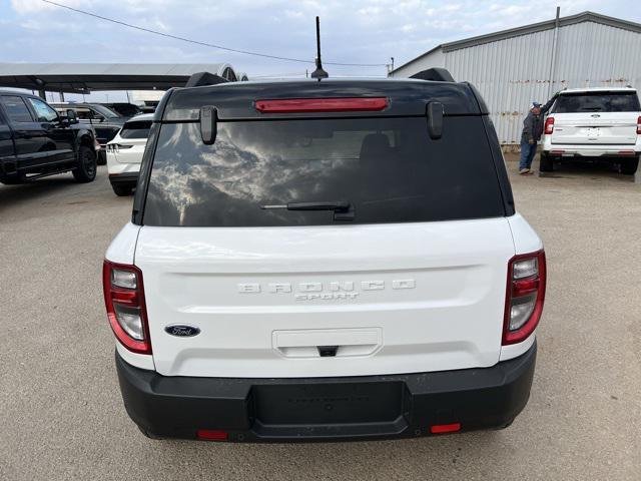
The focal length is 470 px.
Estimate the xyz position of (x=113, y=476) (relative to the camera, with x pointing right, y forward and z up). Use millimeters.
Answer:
(-1031, 2328, -1175)

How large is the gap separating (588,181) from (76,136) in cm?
1186

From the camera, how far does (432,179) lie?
1.88m

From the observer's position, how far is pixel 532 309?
196cm

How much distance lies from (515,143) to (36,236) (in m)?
14.2

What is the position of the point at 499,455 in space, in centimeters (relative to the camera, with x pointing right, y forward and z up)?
(92, 241, -111)

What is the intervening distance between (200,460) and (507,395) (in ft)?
5.12

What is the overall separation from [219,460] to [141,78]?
89.0 feet

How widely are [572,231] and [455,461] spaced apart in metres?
5.33

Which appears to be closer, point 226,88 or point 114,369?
point 226,88

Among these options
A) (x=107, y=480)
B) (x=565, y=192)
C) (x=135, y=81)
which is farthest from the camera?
(x=135, y=81)

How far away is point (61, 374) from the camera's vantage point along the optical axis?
3236 millimetres

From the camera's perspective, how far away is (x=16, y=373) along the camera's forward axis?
328cm

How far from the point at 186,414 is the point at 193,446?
0.78 m

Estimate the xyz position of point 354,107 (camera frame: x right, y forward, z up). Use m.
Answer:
(0.14, 1.88, 0.54)

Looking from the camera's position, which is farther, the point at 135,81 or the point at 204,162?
the point at 135,81

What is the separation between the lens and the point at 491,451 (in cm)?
244

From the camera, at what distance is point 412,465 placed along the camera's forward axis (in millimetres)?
2359

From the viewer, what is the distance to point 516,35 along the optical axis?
1477 cm

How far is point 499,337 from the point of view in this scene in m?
1.89

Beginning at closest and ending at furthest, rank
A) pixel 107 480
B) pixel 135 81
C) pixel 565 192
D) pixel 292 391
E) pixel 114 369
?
pixel 292 391 → pixel 107 480 → pixel 114 369 → pixel 565 192 → pixel 135 81

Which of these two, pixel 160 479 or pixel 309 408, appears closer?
pixel 309 408

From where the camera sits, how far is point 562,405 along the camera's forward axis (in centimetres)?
278
